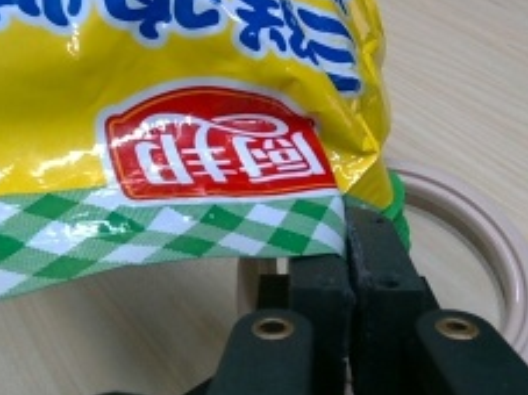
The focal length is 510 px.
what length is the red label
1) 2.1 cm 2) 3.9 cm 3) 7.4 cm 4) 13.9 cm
2) 3.9 cm
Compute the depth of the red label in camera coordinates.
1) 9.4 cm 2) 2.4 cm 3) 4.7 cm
1) 9.4 cm
